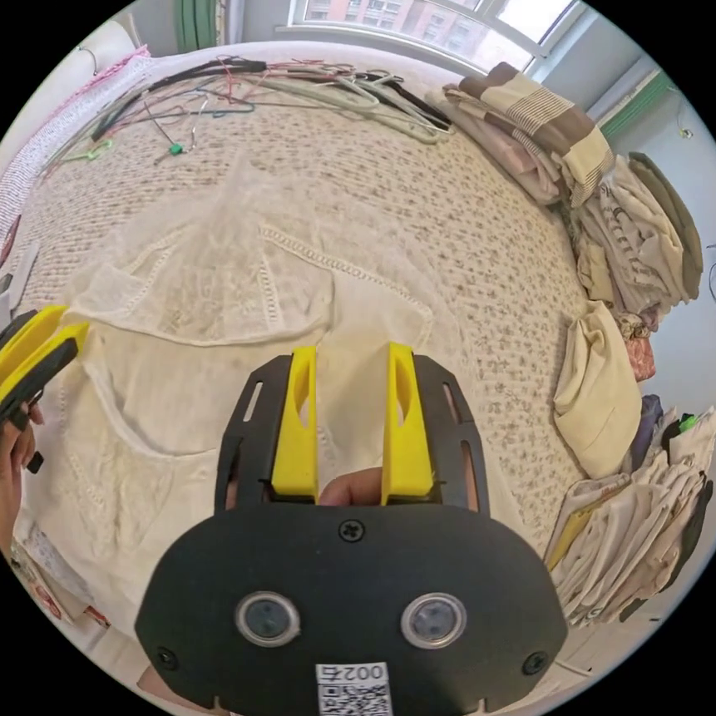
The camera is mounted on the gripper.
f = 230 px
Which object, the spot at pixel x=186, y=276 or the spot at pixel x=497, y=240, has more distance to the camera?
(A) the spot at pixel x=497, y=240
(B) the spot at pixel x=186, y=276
A

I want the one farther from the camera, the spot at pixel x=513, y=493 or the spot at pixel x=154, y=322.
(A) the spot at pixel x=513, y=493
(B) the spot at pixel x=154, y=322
A

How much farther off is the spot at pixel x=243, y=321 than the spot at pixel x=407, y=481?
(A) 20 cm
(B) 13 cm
B

